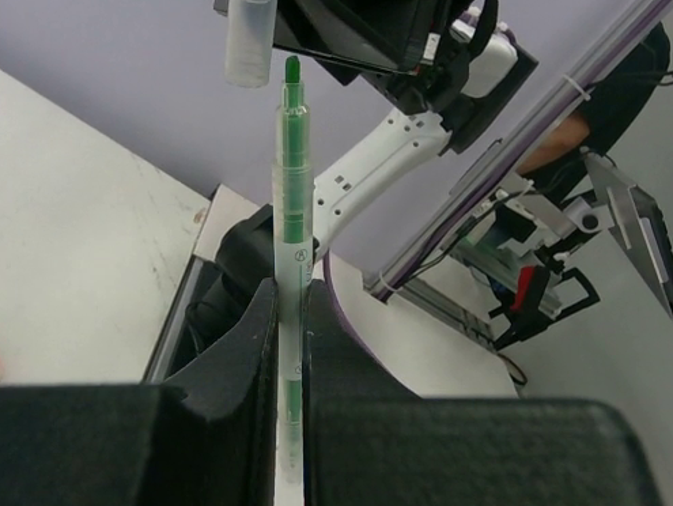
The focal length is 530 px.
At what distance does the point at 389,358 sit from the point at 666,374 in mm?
1877

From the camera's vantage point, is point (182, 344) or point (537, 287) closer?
point (182, 344)

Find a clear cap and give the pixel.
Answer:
[249, 7]

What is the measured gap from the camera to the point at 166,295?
555mm

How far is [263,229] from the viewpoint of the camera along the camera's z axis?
0.481 m

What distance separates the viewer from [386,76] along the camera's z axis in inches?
12.32

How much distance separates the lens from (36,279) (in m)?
0.460

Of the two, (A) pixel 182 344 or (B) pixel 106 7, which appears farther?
(B) pixel 106 7

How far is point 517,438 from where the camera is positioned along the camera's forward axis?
0.034m

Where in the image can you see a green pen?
(288, 238)

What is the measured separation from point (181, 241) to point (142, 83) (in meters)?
0.240

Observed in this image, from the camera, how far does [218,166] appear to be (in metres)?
0.772

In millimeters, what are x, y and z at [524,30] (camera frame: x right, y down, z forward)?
(238, -283, 665)

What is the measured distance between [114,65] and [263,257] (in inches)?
16.22

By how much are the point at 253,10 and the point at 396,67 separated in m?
0.069

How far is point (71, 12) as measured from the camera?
655 millimetres

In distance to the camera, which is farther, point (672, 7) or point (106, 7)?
point (106, 7)

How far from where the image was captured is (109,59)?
68.6 cm

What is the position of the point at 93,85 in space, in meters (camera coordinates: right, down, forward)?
(-0.334, -0.230, 0.702)
